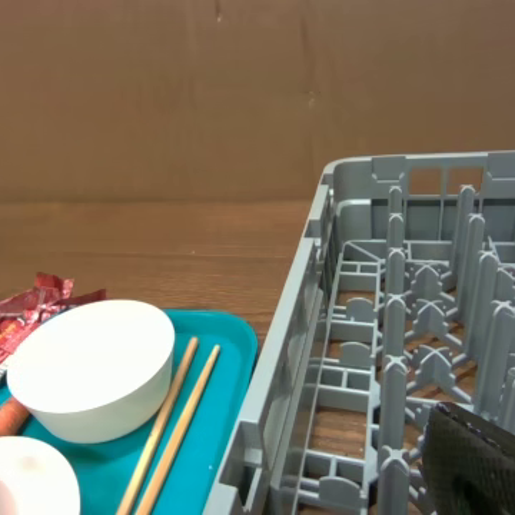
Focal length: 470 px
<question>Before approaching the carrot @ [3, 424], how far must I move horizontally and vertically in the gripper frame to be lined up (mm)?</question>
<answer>You'd move 138 mm left and 167 mm down.</answer>
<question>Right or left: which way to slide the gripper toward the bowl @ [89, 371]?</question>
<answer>Pretty sure it's left.</answer>
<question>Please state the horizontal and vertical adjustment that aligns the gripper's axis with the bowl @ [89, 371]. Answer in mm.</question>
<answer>You'd move 81 mm left and 139 mm down.</answer>
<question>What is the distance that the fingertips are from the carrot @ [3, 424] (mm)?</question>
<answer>275 mm away.</answer>
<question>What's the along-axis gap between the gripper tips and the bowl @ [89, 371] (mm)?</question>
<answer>191 mm more.</answer>
